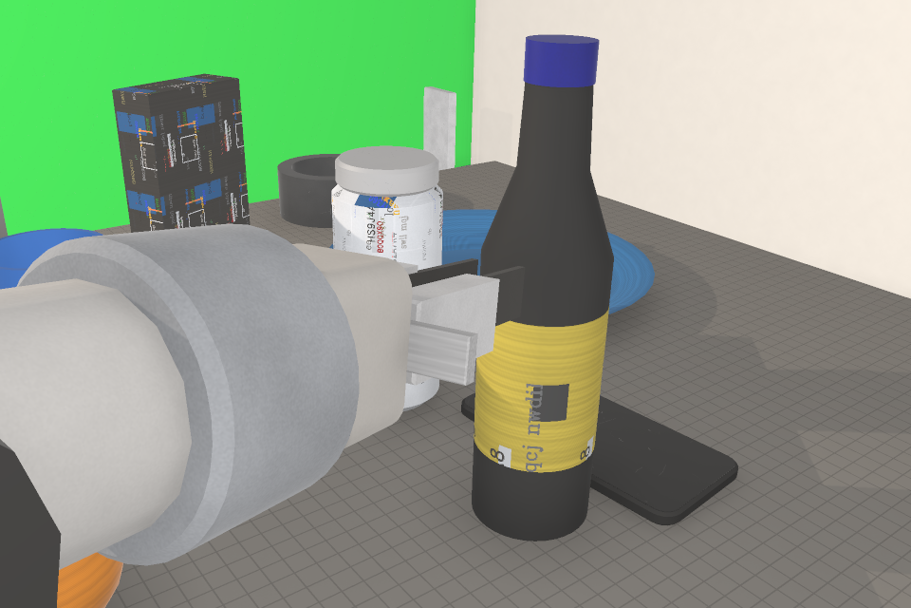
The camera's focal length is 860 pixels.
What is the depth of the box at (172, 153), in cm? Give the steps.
Real size ≈ 9.6 cm
Edges: (121, 157), (243, 148)
Apparent size = √((243 - 121)² + (157 - 148)²) = 122 px
Distance from the camera = focal length · real size / apparent size = 860 · 9.6 / 122 = 67.7 cm
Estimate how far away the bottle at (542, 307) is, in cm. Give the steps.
Real size ≈ 23.3 cm
Edges: (525, 539), (564, 35)
Apparent size = √((564 - 525)² + (539 - 35)²) = 506 px
Distance from the camera = focal length · real size / apparent size = 860 · 23.3 / 506 = 39.6 cm
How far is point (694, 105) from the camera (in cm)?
325.3
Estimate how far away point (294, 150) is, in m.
3.611
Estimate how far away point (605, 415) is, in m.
0.510
